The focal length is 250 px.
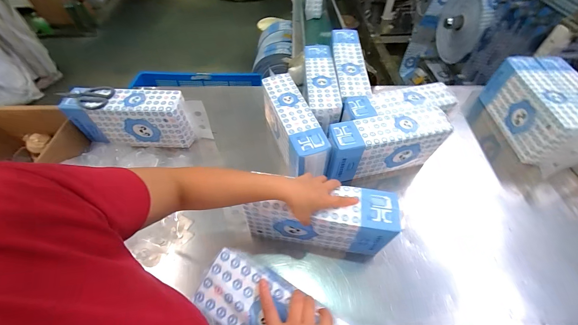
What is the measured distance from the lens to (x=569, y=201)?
73.2 centimetres

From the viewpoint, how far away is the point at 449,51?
1.93 m

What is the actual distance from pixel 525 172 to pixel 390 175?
414 millimetres

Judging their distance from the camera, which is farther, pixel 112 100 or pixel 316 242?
pixel 112 100

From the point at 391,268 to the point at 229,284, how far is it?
15.51 inches

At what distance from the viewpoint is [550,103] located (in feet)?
2.33

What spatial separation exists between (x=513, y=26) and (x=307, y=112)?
4.661 feet

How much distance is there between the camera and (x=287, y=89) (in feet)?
2.45

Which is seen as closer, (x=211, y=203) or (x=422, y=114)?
(x=211, y=203)

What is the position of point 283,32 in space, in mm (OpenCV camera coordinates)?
(-40, -961, 1879)

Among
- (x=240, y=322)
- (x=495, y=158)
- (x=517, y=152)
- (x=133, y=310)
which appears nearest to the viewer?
(x=133, y=310)

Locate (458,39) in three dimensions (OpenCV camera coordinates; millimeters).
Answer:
(1203, -872, 1807)

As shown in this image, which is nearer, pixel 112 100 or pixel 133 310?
pixel 133 310

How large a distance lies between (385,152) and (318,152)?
18.5 centimetres

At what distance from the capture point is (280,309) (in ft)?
1.22

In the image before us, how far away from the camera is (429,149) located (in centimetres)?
69.9

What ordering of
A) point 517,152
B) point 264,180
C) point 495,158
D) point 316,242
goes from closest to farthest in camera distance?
point 264,180, point 316,242, point 517,152, point 495,158

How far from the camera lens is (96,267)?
0.741 feet

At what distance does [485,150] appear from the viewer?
91.1cm

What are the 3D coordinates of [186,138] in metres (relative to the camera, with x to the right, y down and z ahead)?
(-0.315, -0.074, 0.779)

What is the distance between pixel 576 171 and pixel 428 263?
1.838 feet

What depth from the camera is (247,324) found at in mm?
367

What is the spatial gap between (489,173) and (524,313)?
379 millimetres
